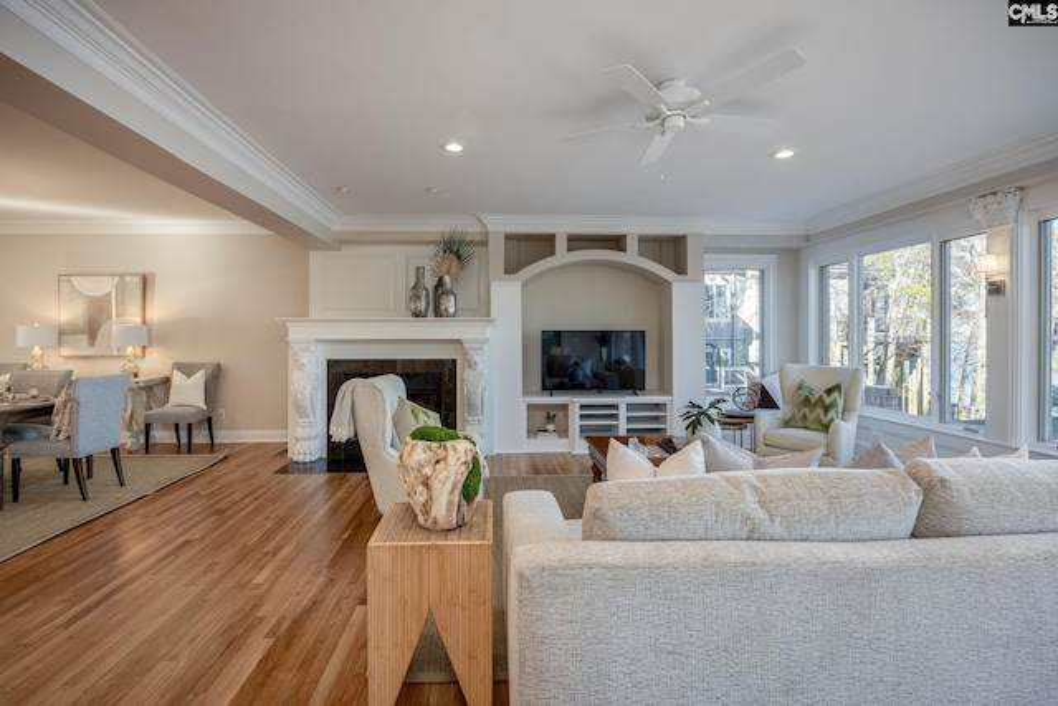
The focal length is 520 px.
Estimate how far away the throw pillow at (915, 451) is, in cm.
178.4
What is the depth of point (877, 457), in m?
1.69
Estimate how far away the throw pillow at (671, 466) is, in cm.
172.5
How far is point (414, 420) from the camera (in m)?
3.28
